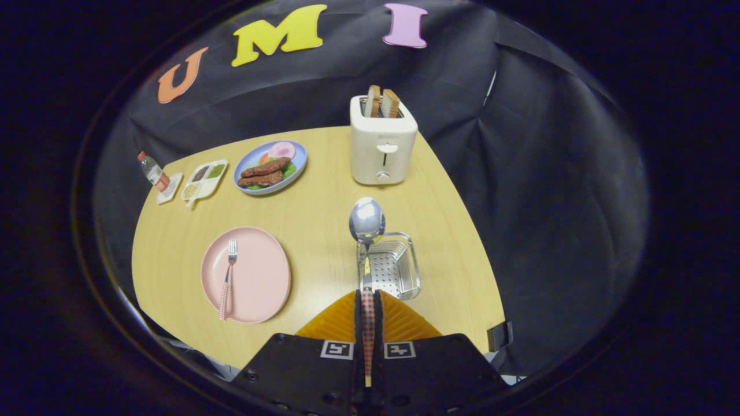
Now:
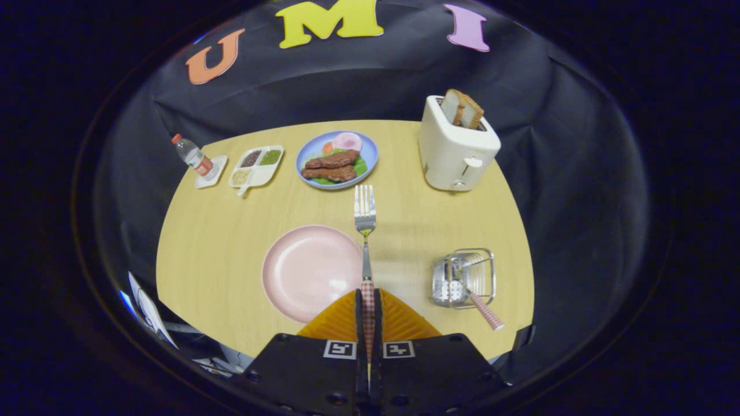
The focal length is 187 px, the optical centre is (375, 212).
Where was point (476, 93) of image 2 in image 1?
[414, 92]
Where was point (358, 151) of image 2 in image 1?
[291, 157]
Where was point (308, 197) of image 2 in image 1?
[244, 203]
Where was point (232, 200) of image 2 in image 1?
[184, 212]
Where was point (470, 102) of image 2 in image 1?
[389, 94]
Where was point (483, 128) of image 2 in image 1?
[402, 115]
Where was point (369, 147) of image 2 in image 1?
[300, 152]
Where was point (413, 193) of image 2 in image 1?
[339, 191]
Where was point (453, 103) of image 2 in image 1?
[371, 97]
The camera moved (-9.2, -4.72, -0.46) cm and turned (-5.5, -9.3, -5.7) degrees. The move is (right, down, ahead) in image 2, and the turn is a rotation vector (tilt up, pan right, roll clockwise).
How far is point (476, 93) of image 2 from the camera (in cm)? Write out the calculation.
In image 1: (414, 92)
Lens distortion: too large to triangulate
Estimated depth ≈ 48.5 cm
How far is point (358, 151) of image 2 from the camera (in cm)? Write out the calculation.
In image 1: (291, 157)
Lens distortion: too large to triangulate
Estimated depth ≈ 45.4 cm
